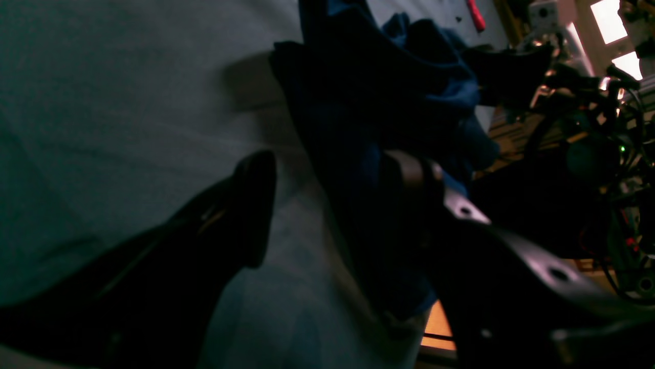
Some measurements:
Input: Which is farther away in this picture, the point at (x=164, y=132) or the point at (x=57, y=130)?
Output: point at (x=164, y=132)
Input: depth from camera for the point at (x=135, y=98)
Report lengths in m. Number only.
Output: 0.132
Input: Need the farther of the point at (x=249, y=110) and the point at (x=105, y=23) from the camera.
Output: point at (x=249, y=110)
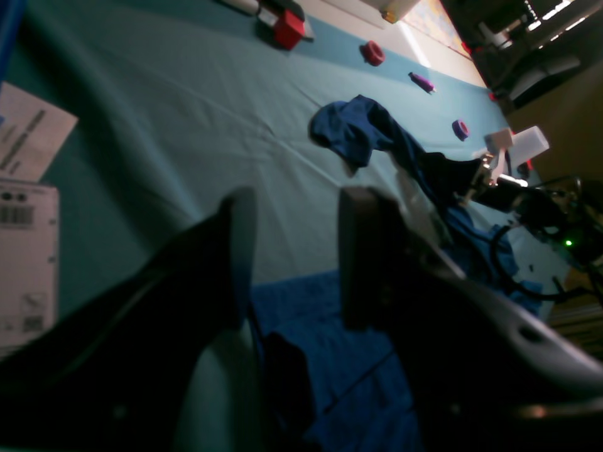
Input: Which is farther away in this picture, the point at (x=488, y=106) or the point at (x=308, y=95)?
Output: point at (x=488, y=106)
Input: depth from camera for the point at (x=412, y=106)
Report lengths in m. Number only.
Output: 0.682
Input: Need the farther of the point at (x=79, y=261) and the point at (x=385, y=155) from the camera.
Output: point at (x=385, y=155)
